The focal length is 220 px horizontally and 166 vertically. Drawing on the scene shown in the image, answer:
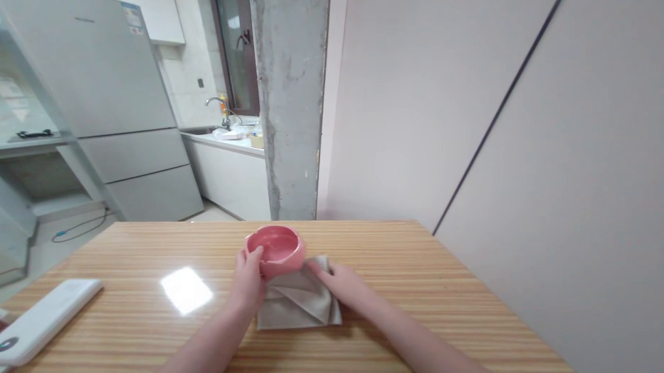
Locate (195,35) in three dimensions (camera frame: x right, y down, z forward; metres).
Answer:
(-1.092, -1.615, 1.574)

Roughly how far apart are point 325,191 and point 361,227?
0.886 feet

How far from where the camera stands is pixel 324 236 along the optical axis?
0.553 meters

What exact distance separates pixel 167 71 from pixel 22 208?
1.978 meters

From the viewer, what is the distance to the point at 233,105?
1867mm

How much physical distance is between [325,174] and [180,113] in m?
2.166

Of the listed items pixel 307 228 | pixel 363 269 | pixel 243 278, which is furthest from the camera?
pixel 307 228

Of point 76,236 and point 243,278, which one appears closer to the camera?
point 243,278

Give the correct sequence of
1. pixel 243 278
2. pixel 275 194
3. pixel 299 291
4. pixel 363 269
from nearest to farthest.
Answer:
1. pixel 243 278
2. pixel 299 291
3. pixel 363 269
4. pixel 275 194

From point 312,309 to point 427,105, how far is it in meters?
0.629

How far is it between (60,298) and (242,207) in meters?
1.198

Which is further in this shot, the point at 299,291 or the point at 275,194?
the point at 275,194

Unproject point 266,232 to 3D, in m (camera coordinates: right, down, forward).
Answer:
(-0.120, 0.112, 0.383)

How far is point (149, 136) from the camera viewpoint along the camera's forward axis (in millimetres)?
1130

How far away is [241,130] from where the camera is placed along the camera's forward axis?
126.3 centimetres

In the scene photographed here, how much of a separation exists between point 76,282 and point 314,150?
68.0cm

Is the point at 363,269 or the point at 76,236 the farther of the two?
the point at 76,236

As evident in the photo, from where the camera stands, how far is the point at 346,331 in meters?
0.342

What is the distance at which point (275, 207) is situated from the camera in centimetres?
99.1

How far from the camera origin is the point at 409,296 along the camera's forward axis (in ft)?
1.378

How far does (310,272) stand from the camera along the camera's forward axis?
0.372 metres

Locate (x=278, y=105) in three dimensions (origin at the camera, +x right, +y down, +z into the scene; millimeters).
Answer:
(-175, -343, 686)

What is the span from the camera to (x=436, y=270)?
0.500 m
